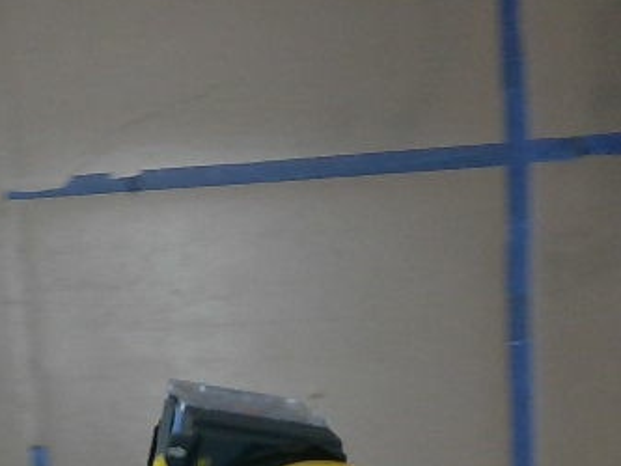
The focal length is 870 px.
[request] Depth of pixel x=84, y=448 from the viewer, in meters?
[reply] About 0.452 m from the camera.
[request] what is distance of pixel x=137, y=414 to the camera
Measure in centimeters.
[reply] I'd estimate 44.3 cm.
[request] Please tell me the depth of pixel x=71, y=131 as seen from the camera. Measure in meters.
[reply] 0.424 m from the camera.
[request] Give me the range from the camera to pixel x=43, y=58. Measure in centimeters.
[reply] 42.0 cm.
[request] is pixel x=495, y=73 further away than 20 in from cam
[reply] no
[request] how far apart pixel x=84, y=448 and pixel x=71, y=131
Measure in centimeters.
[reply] Roughly 16.7 cm in a straight line.
